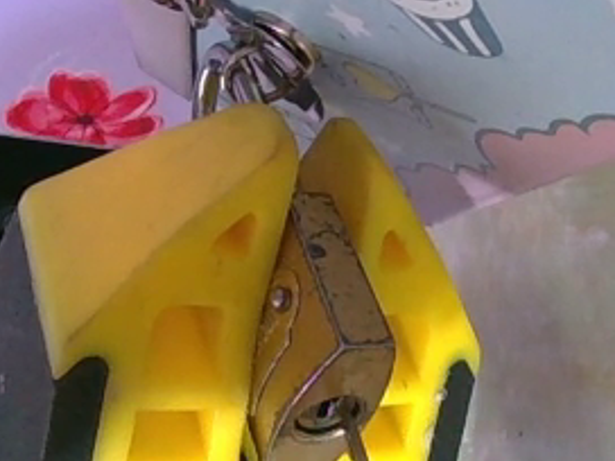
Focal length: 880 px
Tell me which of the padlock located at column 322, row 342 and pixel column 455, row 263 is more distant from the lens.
Looks like pixel column 455, row 263.
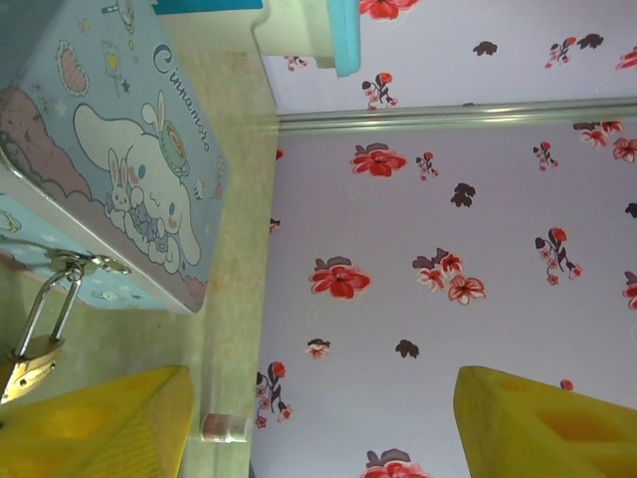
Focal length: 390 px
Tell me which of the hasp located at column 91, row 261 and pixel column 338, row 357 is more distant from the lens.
Looks like pixel column 338, row 357.
